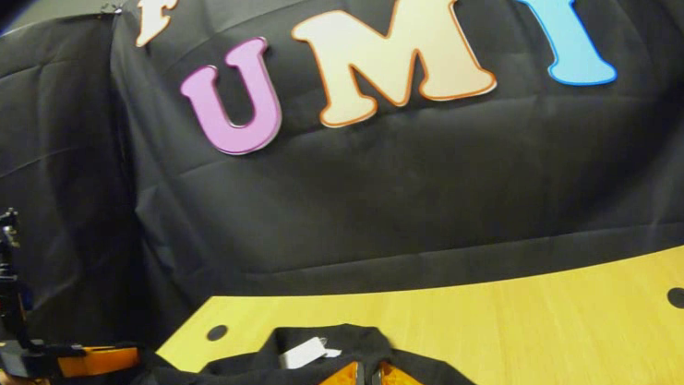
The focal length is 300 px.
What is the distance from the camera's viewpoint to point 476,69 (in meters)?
0.501

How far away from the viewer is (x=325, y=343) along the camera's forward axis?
39.7 centimetres

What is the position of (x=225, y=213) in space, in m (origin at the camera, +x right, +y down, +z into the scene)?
(-0.320, 0.053, 0.800)

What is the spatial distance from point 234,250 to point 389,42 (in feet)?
2.371

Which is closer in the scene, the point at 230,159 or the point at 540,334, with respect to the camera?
the point at 540,334

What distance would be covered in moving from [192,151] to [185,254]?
0.396 meters

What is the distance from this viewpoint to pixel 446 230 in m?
0.627

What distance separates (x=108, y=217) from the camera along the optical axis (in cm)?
75.8

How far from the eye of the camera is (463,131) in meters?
0.549

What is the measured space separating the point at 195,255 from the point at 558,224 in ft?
3.358

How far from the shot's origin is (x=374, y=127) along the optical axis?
608mm

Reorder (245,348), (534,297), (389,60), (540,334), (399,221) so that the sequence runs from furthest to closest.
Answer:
(399,221)
(389,60)
(245,348)
(534,297)
(540,334)

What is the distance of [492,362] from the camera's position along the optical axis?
282 millimetres

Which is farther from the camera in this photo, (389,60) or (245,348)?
(389,60)

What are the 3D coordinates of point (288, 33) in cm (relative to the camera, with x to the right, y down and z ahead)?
(-12.2, -41.6, 59.7)

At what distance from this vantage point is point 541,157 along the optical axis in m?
0.510

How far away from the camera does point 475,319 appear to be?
1.217ft

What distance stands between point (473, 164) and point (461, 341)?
38.0 centimetres

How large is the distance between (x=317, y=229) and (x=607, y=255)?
72.3cm

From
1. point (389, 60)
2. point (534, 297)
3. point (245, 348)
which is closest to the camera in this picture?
point (534, 297)

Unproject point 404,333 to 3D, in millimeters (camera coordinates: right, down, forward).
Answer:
(91, 227, 388)

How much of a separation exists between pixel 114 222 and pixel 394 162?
86.1 centimetres

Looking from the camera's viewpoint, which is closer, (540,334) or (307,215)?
(540,334)
